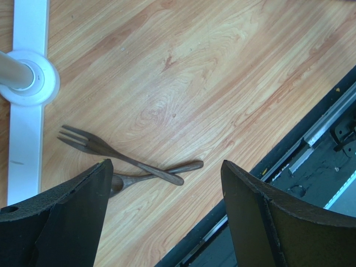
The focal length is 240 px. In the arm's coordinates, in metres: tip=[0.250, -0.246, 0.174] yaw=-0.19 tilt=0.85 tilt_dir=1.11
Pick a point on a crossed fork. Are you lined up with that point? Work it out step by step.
Crossed fork: at (94, 146)
Going straight down, the gripper lands at: (129, 142)
Error right in the picture ≈ -0.043 m
Error up in the picture ≈ -0.003 m
Picture right, in the arm's axes = (cos(yaw), sin(yaw)) = (cos(-0.19), sin(-0.19)) = (0.982, -0.189)
Picture up, in the arm's axes = (-sin(yaw), cos(yaw)) = (0.189, 0.982)
Move = error right × picture right + error up × picture up = -0.043 × (0.982, -0.189) + (-0.003) × (0.189, 0.982) = (-0.043, 0.005) m
New position = tip + move = (0.250, -0.246) + (-0.043, 0.005) = (0.207, -0.241) m
Distance to move = √((-0.043)² + 0.005²) = 0.043 m
Lined up (within 0.02 m)? 0.043 ≥ 0.02, so no
